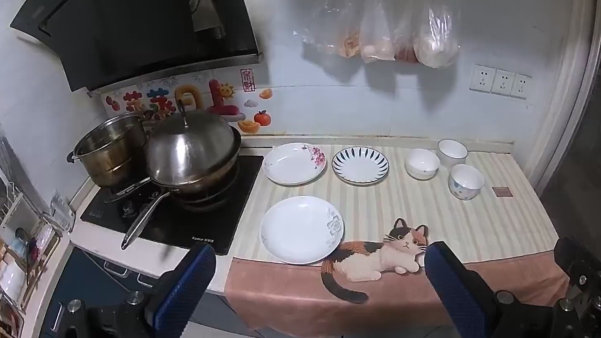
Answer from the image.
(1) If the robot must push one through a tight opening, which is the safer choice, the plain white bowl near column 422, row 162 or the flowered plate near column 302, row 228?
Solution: The plain white bowl
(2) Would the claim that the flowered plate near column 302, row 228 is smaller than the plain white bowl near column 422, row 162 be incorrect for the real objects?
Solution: Yes
